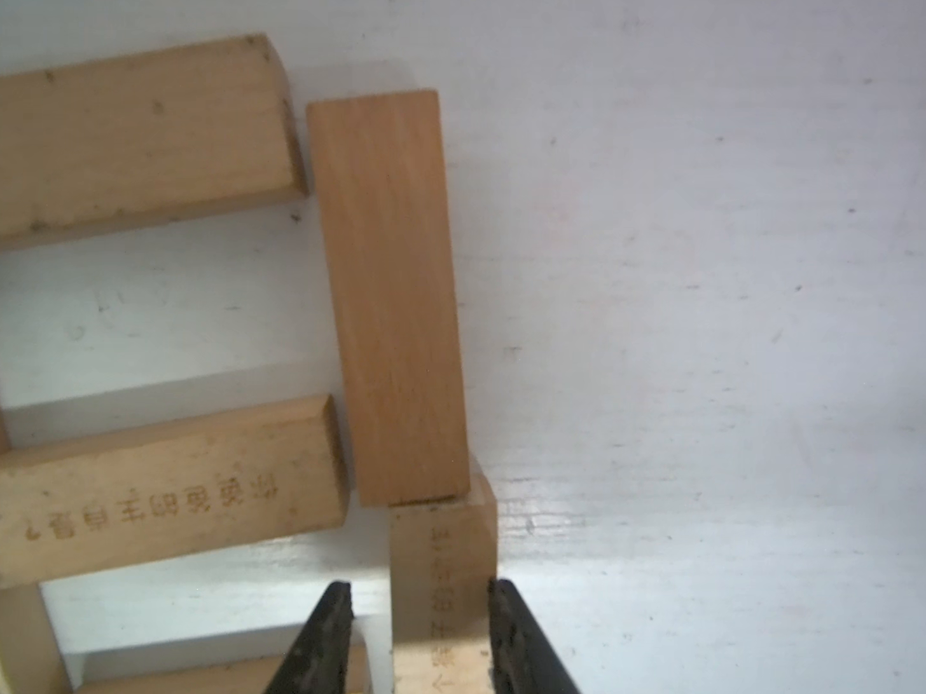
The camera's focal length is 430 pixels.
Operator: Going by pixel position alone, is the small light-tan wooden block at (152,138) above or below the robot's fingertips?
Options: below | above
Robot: above
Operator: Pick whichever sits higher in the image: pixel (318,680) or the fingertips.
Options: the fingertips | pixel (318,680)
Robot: the fingertips
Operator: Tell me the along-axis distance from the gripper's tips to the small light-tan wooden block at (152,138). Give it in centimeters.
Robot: 2.3 cm.
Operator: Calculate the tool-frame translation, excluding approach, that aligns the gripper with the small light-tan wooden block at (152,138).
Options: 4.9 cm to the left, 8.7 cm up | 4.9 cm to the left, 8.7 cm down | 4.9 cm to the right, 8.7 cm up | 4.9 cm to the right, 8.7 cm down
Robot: 4.9 cm to the left, 8.7 cm up
